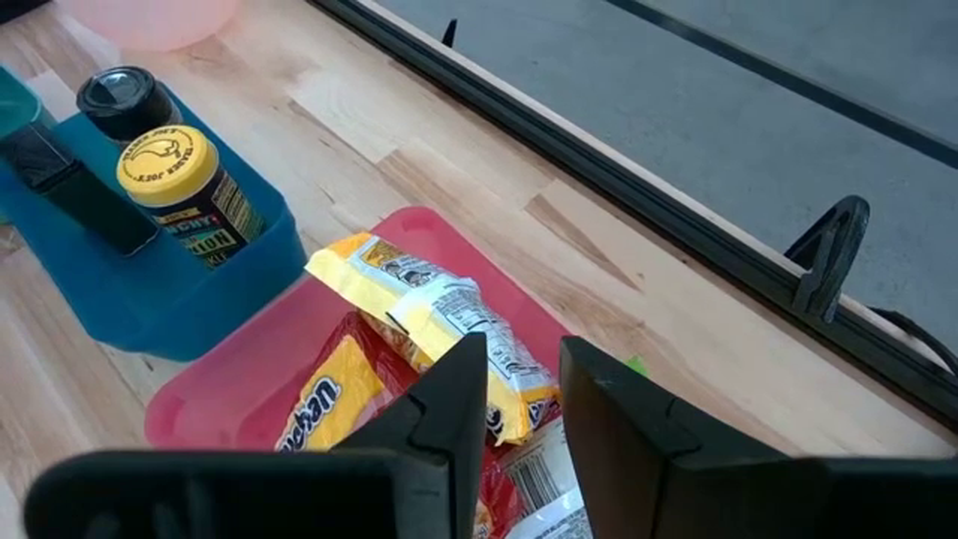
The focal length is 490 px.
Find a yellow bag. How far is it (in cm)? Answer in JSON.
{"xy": [427, 307], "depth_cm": 20.0}
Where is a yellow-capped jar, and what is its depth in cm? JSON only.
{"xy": [174, 178], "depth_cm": 25.1}
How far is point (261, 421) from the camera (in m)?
0.300
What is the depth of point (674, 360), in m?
0.311
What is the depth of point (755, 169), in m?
1.459
